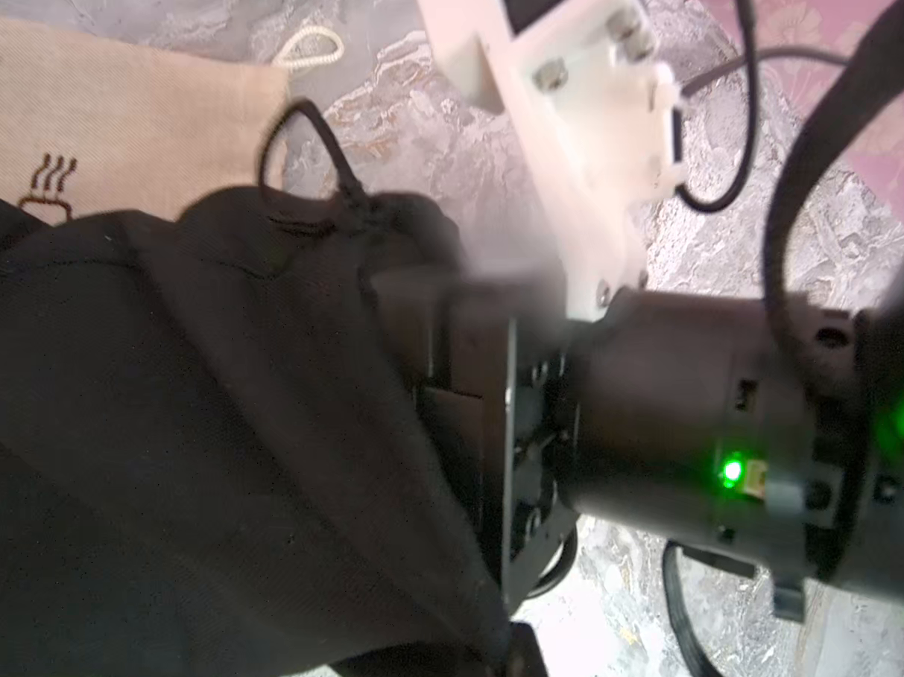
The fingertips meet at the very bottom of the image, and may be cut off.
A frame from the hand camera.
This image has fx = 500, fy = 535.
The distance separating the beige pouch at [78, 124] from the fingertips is 28.8 centimetres.
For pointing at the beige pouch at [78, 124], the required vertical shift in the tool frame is up.
